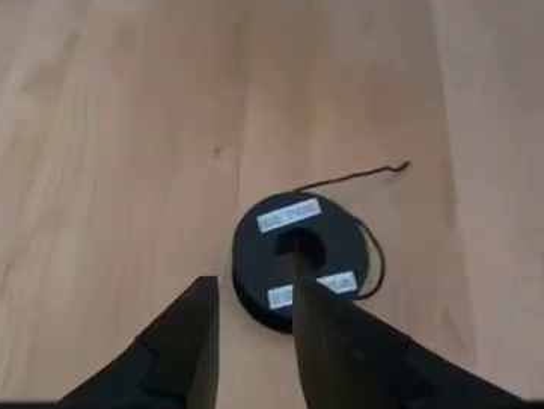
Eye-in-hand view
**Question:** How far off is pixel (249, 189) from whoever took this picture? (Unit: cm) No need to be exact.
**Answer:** 30 cm

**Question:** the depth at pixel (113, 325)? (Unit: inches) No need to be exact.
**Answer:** 10 in

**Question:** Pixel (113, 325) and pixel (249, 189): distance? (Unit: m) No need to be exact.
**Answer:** 0.11 m

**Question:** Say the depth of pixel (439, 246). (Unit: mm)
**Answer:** 290 mm

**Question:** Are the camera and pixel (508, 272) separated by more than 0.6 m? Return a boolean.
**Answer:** False

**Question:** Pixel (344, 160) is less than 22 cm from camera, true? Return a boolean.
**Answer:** False

